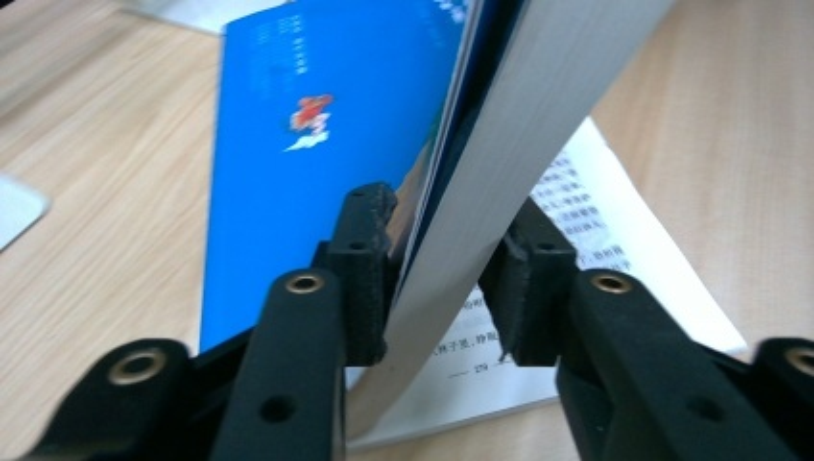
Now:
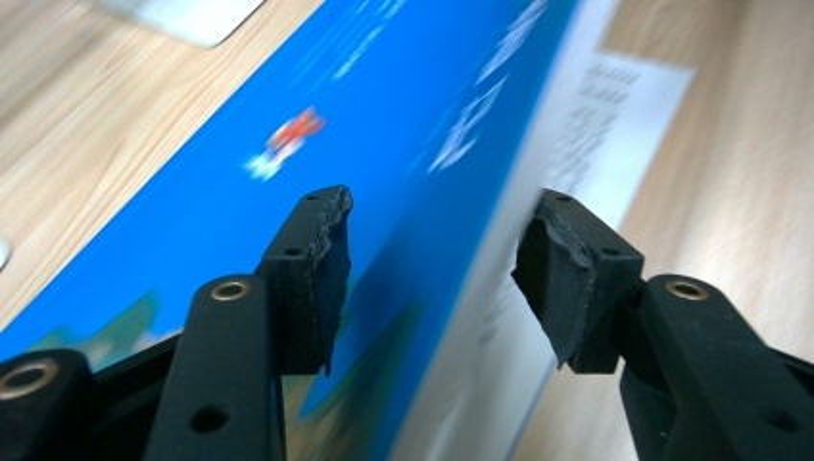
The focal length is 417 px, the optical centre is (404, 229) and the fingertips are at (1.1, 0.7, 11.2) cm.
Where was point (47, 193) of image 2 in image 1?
[82, 154]
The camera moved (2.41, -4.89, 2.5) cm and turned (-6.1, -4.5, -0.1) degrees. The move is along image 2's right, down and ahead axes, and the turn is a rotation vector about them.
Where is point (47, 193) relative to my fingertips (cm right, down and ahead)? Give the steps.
Same point in image 1: (82, 154)
Lens distortion: small
Without the rotation = (82, 154) rotated by (6.1, 4.5, 0.1) degrees = (125, 112)
Shift in y = 112 − 193 = -81 px
Pixels from centre = 112 − 229 = -117 px
Depth = (focal length × move down − pixels from centre × move ahead) / shift = (417 × (-4.89) − (-117) × 2.5) / (-81) = (-2039.13 − (-292.5)) / (-81) = -1746.63 / (-81) = 21.6 cm
Right of the camera ≈ -18.8 cm
Down from the camera ≈ -1.9 cm
From the fingertips = (right, down, depth) − fingertips = (-18.8, -1.9, 21.6) − (1.1, 0.7, 11.2) = (-19.9, -2.6, 10.4) cm
If I closed now, would that point be between the fingertips? no
